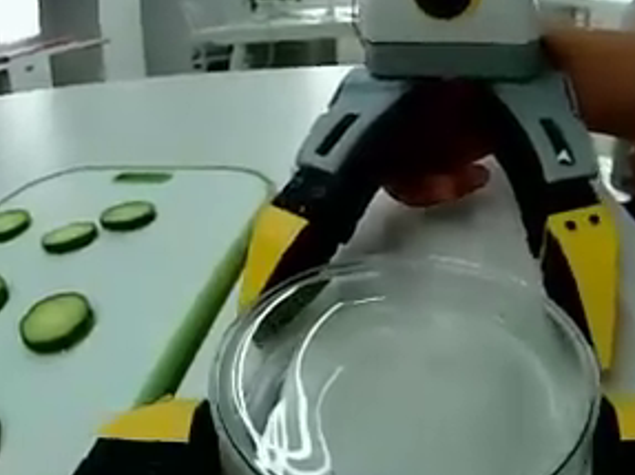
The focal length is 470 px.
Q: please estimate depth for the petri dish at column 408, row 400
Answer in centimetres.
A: around 13.0 cm
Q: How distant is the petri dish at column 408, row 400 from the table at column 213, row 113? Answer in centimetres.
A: around 38.6 cm
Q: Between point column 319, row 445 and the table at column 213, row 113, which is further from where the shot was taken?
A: the table at column 213, row 113
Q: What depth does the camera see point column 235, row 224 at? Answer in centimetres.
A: around 22.8 cm
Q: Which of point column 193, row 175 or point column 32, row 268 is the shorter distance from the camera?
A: point column 32, row 268
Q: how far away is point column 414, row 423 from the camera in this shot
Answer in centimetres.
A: around 12.3 cm
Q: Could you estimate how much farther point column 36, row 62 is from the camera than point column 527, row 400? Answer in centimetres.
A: around 233.9 cm
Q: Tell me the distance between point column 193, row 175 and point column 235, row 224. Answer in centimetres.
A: around 8.4 cm
